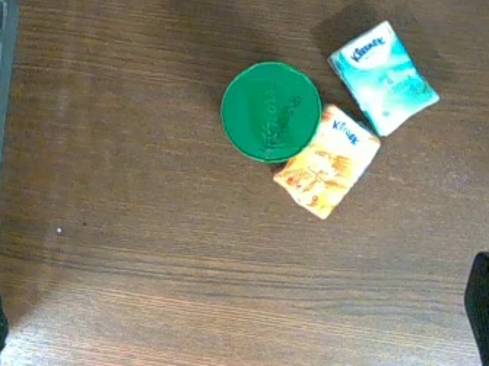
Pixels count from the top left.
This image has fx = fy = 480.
The object referred to as the teal packet is roughly 0.07 meters long.
